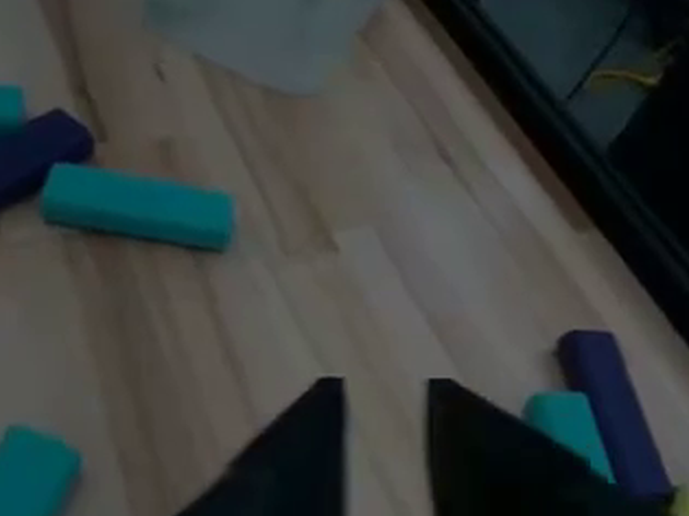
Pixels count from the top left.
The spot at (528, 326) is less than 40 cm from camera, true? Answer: Yes.
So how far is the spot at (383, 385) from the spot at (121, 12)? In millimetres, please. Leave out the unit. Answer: 256
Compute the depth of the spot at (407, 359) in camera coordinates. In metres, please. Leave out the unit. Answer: 0.294
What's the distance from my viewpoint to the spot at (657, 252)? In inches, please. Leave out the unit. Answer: 14.4
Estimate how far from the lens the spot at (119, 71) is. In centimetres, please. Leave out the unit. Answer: 35.7
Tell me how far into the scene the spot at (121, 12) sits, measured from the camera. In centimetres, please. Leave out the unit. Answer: 38.9
